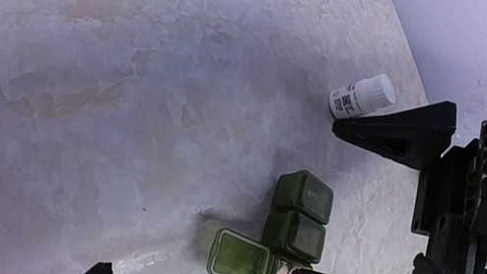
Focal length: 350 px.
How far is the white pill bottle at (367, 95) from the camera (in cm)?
33.4
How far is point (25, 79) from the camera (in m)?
0.142
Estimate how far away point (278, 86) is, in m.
0.284
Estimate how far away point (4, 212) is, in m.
0.120
